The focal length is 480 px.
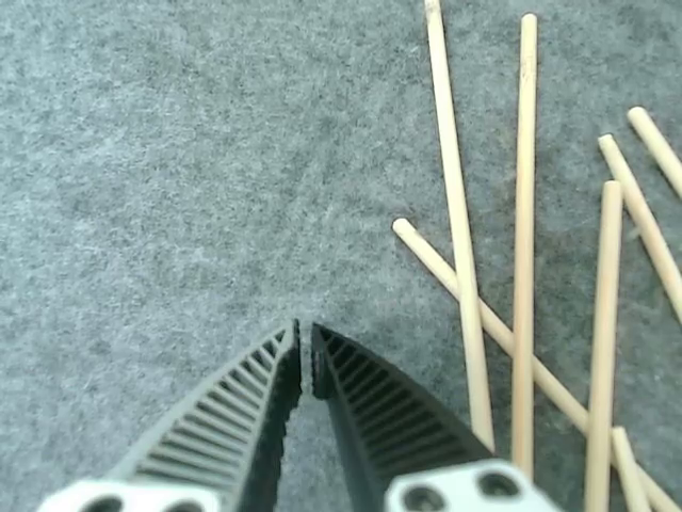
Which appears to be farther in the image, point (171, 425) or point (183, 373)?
point (183, 373)

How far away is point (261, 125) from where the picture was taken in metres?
0.166

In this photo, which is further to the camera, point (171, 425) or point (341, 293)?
point (341, 293)

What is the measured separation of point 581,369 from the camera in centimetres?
14.7

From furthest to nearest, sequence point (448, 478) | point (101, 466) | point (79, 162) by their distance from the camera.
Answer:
point (79, 162) > point (101, 466) > point (448, 478)

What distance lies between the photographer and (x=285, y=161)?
0.534ft

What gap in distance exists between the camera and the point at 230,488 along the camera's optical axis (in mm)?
77

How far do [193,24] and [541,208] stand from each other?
0.139 metres

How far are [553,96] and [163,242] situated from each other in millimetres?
143

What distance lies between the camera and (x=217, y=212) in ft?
0.517

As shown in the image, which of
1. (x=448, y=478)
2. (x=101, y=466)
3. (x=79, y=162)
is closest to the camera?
(x=448, y=478)

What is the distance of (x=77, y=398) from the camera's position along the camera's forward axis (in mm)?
142

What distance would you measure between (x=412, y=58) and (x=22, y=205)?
0.141 m

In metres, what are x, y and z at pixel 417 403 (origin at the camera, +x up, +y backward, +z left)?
(-0.029, -0.096, -0.015)

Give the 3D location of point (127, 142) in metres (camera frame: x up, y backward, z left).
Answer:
(0.038, -0.164, 0.072)

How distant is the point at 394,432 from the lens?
0.290ft

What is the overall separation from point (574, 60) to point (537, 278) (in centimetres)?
8.4

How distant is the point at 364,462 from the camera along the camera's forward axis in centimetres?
8.1

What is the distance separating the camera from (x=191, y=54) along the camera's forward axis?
0.565 ft

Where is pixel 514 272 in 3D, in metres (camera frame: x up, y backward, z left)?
(-0.005, -0.154, -0.055)

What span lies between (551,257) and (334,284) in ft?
0.232
